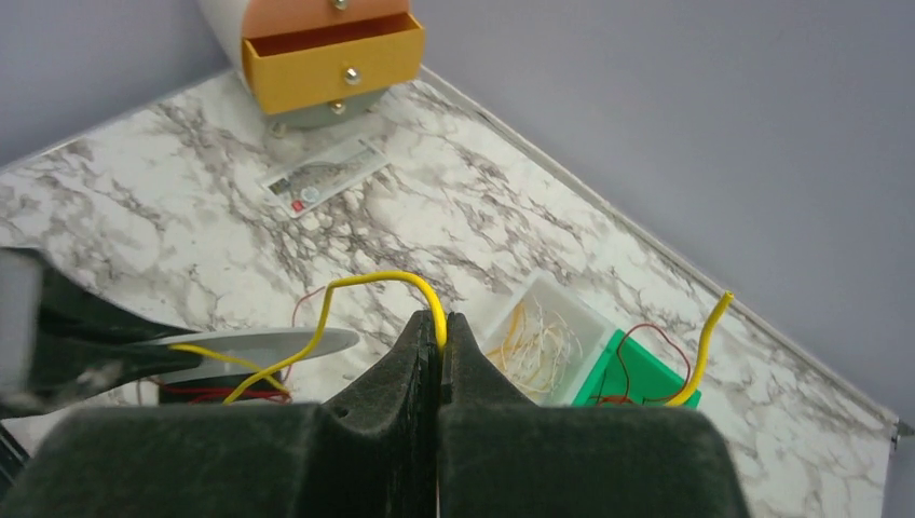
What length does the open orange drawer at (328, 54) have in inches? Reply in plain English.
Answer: Looks like 8.9 inches.
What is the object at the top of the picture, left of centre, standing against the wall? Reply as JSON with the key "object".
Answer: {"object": "small chest of drawers"}
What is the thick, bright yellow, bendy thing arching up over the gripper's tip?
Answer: It looks like a thick yellow cable or cord.
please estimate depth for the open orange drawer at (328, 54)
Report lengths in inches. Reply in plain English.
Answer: Roughly 21.4 inches.
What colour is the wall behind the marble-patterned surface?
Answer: The wall is a plain grey with a slightly purple tint.
